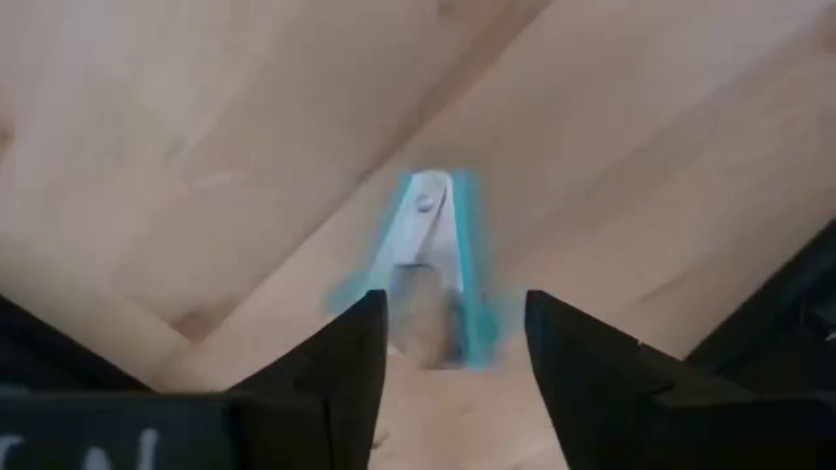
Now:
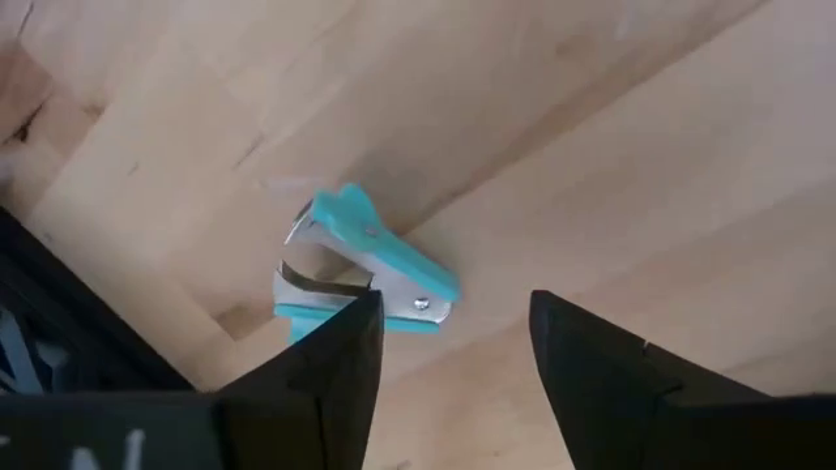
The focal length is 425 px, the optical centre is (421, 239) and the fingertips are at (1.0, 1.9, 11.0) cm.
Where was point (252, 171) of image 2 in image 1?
[179, 176]
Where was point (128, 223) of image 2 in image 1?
[62, 246]
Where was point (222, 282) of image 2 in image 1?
[171, 289]
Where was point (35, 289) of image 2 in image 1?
out of view
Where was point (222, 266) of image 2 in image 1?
[168, 274]
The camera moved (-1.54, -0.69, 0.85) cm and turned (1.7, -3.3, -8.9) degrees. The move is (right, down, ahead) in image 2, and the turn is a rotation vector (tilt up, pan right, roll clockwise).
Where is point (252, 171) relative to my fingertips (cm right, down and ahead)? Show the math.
Match in image 1: (179, 176)
Lens distortion: small, but the shift is too small to rely on once the turn is undone
Depth ≈ 14.4 cm
Right of the camera = (x - centre x) * depth / focal length = (252 - 421) * 14.4 / 425 = -5.7 cm
Down from the camera = (y - centre y) * depth / focal length = (171 - 239) * 14.4 / 425 = -2.3 cm
From the fingertips = (right, down, depth) - fingertips = (-5.7, -2.3, 14.4) - (1.0, 1.9, 11.0) = (-6.7, -4.2, 3.4) cm
Between the fingers? no
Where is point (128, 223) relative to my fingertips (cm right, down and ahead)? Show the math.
Match in image 1: (62, 246)
Lens distortion: small, but the shift is too small to rely on once the turn is undone
Depth ≈ 16.6 cm
Right of the camera ≈ -11.6 cm
Down from the camera ≈ -0.6 cm
From the fingertips = (right, down, depth) - fingertips = (-11.6, -0.6, 16.6) - (1.0, 1.9, 11.0) = (-12.6, -2.5, 5.6) cm
Between the fingers? no
